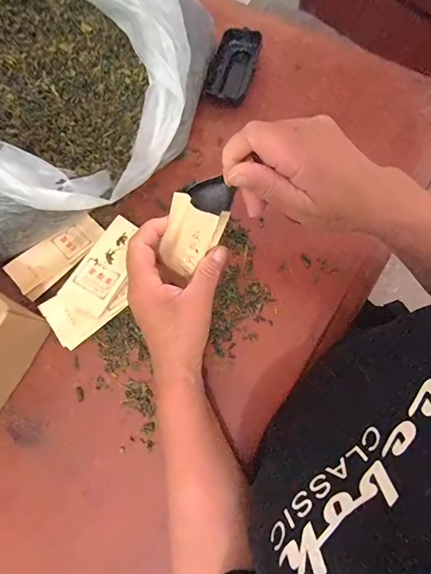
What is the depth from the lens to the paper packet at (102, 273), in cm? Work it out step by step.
Opposite edges: (137, 227), (77, 306)
True size parallel to the image plane ≈ 10.8 cm
Apparent size = √((137 − 77)² + (306 − 227)²) = 99 px
Focal length ≈ 380 px
Distance = focal length × true size ÷ apparent size = 380 × 10.8 ÷ 99 = 41.5 cm
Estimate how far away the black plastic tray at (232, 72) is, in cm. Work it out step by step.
Opposite edges: (246, 27), (220, 104)
True size parallel to the image plane ≈ 10.2 cm
Apparent size = √((246 − 220)² + (104 − 27)²) = 81 px
Distance = focal length × true size ÷ apparent size = 380 × 10.2 ÷ 81 = 47.9 cm
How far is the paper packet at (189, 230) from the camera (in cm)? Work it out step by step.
Opposite edges: (202, 211), (175, 274)
True size parallel to the image plane ≈ 6.3 cm
Apparent size = √((202 − 175)² + (274 − 211)²) = 69 px
Distance = focal length × true size ÷ apparent size = 380 × 6.3 ÷ 69 = 34.7 cm
